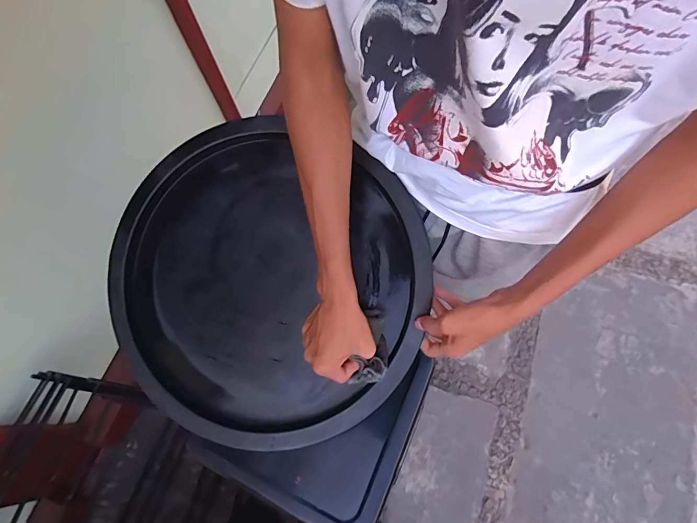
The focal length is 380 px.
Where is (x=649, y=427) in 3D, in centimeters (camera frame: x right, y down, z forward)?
(92.3, 50.9, 115.8)

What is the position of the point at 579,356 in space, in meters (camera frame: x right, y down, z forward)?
(0.766, 0.317, 1.253)

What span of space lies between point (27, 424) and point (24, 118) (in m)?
0.700

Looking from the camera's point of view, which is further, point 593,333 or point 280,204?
point 593,333

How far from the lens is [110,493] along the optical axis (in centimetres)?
118.5

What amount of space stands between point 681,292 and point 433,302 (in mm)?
1329

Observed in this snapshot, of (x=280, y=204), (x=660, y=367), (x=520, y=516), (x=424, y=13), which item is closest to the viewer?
(x=424, y=13)

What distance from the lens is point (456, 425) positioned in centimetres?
120.6

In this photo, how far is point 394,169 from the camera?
503 millimetres

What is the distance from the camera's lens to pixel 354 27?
11.69 inches

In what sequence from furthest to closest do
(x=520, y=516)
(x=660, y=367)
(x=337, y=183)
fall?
(x=660, y=367), (x=520, y=516), (x=337, y=183)

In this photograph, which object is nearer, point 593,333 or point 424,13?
point 424,13

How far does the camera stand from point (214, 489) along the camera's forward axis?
1177mm

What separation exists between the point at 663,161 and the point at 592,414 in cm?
112.8

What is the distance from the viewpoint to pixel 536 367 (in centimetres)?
125.2

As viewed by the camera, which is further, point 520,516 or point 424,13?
point 520,516

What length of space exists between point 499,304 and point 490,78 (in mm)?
242

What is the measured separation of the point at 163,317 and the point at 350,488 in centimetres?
35.8

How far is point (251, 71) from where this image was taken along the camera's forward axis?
4.749ft

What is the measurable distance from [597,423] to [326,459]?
1.064 metres

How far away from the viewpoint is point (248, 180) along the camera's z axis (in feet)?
1.890

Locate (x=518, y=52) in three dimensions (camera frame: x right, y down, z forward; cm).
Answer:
(11.6, -14.2, 25.6)

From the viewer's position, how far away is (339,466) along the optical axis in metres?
0.512
